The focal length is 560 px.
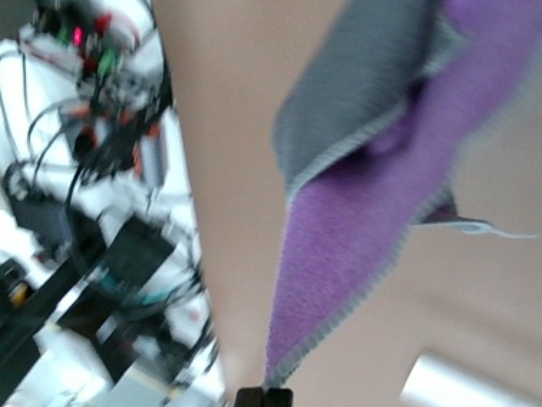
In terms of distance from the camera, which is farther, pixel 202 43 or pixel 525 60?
pixel 202 43

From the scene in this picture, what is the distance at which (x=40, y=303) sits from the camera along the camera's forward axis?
88.3cm

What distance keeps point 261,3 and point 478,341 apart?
1.398ft

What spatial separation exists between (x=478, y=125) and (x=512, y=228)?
0.935 feet

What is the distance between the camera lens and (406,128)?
218 mm

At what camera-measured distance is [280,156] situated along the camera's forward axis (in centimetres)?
21.6

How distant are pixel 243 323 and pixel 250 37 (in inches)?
20.78

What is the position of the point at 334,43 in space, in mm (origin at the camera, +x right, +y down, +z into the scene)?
(31, -78, 269)

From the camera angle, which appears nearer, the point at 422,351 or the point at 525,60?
the point at 525,60

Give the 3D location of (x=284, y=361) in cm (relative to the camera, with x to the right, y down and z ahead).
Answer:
(0.4, 4.5, 15.7)

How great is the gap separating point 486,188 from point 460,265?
0.108 metres

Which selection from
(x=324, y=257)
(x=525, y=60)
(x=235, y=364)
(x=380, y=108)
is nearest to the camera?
(x=324, y=257)

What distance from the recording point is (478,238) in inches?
19.76

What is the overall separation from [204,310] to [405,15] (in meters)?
0.727

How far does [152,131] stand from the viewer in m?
0.625

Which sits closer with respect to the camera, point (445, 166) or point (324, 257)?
point (324, 257)

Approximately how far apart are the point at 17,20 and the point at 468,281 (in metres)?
0.495

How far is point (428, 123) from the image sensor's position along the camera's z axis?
219 millimetres

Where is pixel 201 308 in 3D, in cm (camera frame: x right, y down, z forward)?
(-11.6, 17.7, 93.3)

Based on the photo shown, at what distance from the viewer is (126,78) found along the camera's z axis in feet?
1.932

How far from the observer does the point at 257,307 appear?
81.6 centimetres

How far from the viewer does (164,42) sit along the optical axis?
531mm

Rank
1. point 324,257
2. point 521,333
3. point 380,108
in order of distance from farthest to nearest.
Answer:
point 521,333, point 380,108, point 324,257
